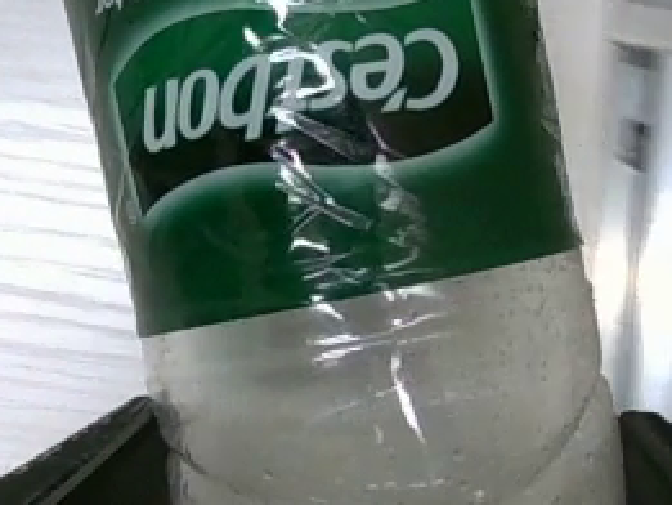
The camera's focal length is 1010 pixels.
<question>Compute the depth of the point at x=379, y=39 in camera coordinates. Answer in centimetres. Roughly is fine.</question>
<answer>Roughly 11 cm.</answer>
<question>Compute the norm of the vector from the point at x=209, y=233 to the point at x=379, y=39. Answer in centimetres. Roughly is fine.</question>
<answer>Roughly 3 cm.</answer>
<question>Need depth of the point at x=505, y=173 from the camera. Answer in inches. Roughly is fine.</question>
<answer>Roughly 5 in.</answer>
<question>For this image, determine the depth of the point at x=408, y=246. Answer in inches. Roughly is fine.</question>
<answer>Roughly 4 in.</answer>
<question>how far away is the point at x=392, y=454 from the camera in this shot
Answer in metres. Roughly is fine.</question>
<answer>Roughly 0.12 m.</answer>
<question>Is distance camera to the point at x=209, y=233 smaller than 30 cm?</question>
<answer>Yep.</answer>
